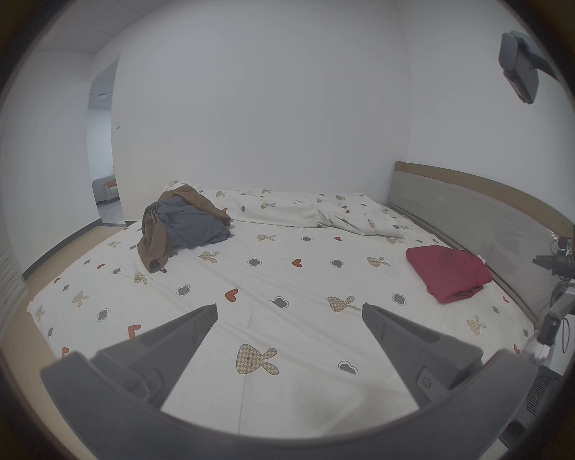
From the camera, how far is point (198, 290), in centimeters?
38.5 cm
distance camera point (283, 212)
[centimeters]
83.4 cm
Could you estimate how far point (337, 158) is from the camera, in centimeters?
117.9 cm
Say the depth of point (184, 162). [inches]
45.9 in
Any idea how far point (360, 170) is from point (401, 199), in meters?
0.430 m
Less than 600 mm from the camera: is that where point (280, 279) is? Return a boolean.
True
